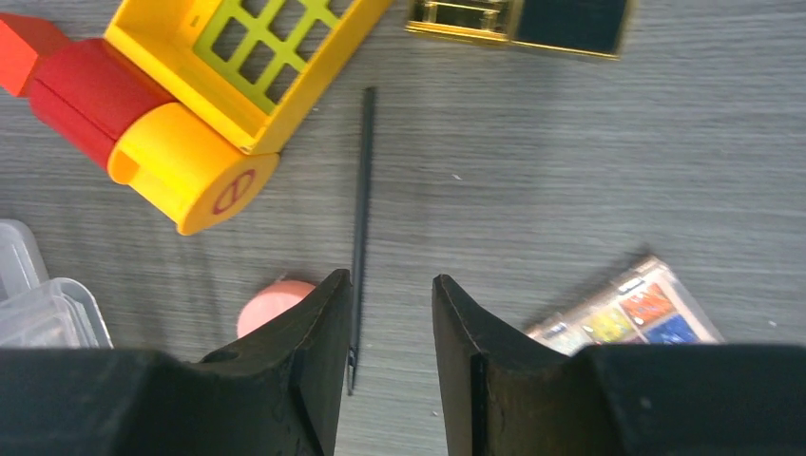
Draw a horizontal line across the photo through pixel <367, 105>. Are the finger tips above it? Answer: No.
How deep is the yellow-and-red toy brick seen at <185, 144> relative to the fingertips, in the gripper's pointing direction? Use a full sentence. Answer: The fingertips would come level with the yellow-and-red toy brick seen at <185, 144> after a forward move of 3.0 cm.
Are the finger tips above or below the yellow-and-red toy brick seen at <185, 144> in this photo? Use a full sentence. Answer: The finger tips appear below the yellow-and-red toy brick seen at <185, 144> in the photo.
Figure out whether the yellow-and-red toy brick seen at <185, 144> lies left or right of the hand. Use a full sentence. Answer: Relative to the gripper, the yellow-and-red toy brick seen at <185, 144> is on the left.
